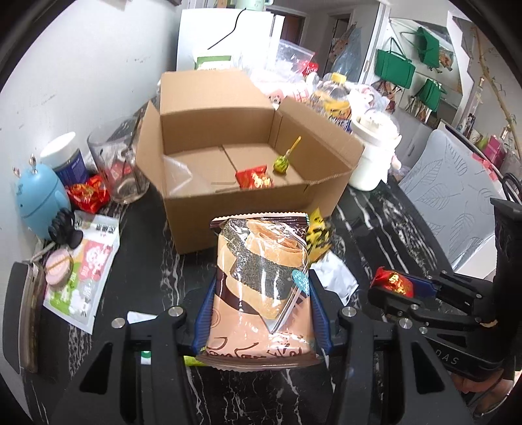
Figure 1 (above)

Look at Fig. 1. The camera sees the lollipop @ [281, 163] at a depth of 334 mm.
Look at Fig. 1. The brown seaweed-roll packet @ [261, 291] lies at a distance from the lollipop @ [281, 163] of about 273 mm.
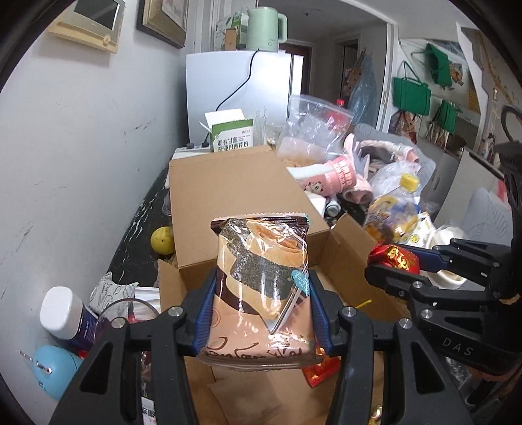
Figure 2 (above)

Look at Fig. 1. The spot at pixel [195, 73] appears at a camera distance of 401 mm.
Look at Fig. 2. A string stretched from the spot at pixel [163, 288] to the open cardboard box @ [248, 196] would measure 200 mm.
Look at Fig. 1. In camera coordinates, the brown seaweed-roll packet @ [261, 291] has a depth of 100 mm.
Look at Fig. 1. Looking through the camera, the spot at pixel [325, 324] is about 72 mm away.
